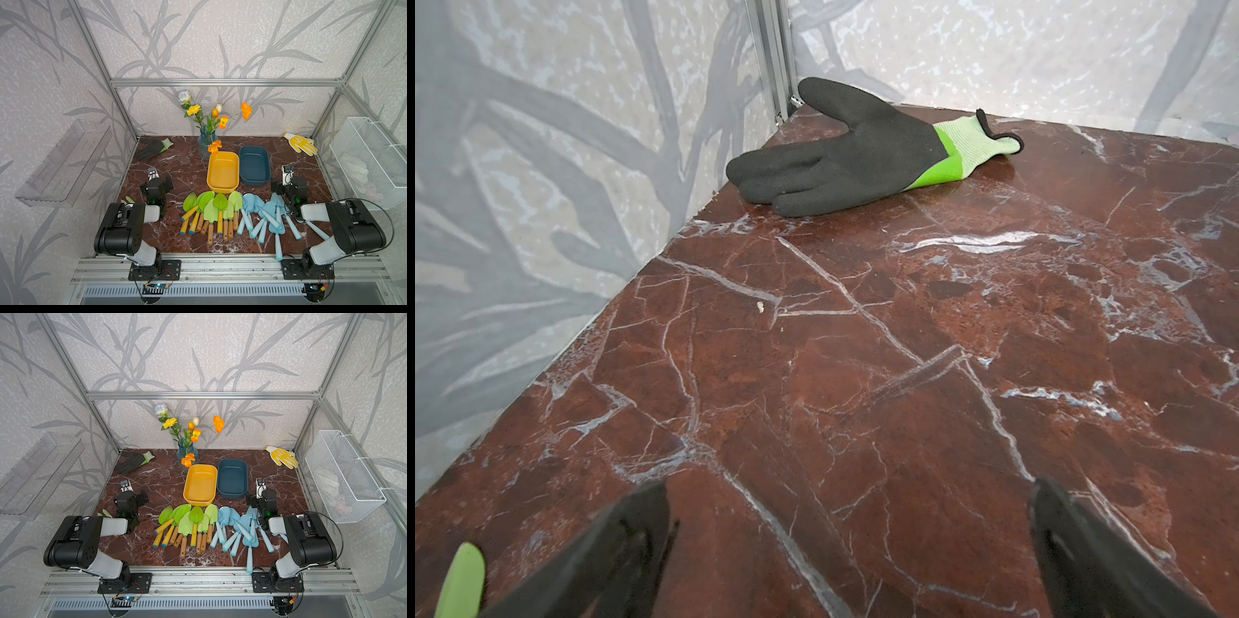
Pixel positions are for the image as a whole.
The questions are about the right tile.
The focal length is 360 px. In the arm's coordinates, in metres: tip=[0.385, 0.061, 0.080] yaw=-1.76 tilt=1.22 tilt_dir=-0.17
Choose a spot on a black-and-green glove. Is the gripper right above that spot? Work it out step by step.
Black-and-green glove: pixel (852, 150)
Spot straight below the gripper: (855, 553)
Error right in the picture ≈ 0.003 m
Error up in the picture ≈ 0.262 m
Picture right, in the arm's axes = (cos(yaw), sin(yaw)) = (cos(-1.76), sin(-1.76)) = (-0.188, -0.982)
Picture up, in the arm's axes = (-sin(yaw), cos(yaw)) = (0.982, -0.188)
Move = error right · picture right + error up · picture up = 0.003 · (-0.188, -0.982) + 0.262 · (0.982, -0.188) = (0.257, -0.052) m
Target = tip + move = (0.385, 0.061) + (0.257, -0.052) = (0.642, 0.009) m
Length of the move = √(0.257² + (-0.052)²) = 0.262 m
Lined up (within 0.02 m)? 0.262 ≥ 0.02, so no
